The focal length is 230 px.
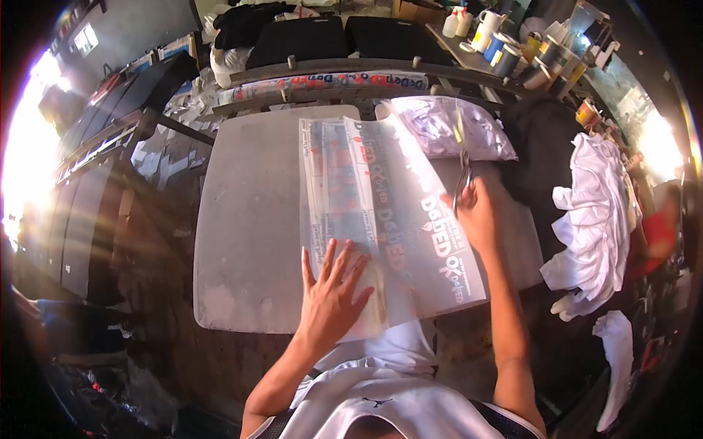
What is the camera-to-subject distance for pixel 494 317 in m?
0.330

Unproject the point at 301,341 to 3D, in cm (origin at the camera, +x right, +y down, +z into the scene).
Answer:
(-7.8, 19.4, 30.3)

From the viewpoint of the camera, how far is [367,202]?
0.462 m

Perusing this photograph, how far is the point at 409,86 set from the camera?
0.618m

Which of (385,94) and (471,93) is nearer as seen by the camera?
(385,94)

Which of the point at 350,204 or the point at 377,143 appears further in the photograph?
the point at 377,143

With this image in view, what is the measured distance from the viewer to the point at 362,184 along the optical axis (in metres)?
0.475

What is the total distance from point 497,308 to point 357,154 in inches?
17.12

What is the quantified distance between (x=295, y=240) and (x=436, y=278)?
28.3 cm

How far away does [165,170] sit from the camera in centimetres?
131.0

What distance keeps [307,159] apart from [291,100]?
0.233 metres

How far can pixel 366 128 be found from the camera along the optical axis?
540mm

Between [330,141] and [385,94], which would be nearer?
[330,141]

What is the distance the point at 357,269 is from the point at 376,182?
0.645 ft

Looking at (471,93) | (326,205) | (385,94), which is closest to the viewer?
(326,205)

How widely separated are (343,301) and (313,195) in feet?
0.747

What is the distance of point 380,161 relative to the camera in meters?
0.511

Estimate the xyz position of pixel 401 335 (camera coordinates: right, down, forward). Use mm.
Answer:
(122, 304, 502)

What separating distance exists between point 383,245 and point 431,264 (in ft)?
0.340

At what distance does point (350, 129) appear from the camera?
519 mm

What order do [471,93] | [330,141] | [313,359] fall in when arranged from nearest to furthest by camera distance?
[313,359]
[330,141]
[471,93]

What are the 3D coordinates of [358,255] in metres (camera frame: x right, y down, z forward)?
(0.011, 0.075, 0.412)

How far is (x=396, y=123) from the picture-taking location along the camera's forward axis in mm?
542
